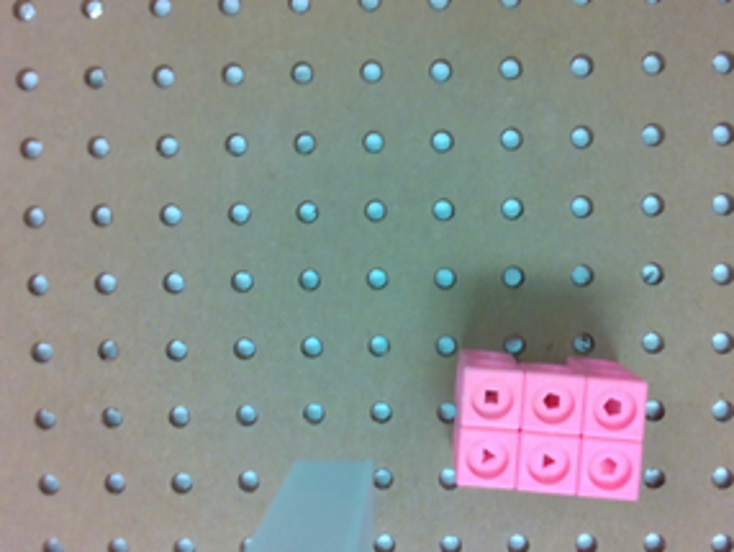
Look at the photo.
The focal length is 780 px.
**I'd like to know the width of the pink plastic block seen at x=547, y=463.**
Around 1.9 centimetres

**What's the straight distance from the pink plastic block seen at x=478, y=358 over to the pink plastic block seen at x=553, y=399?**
Around 3.0 centimetres

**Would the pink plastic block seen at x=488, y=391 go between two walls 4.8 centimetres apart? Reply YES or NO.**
YES

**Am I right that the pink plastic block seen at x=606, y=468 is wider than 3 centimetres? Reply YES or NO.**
NO

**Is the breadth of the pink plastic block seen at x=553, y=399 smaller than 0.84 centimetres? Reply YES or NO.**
NO

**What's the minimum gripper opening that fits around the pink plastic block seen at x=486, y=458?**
Around 1.9 centimetres

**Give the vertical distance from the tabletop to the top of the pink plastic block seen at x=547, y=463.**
Around 4.0 centimetres

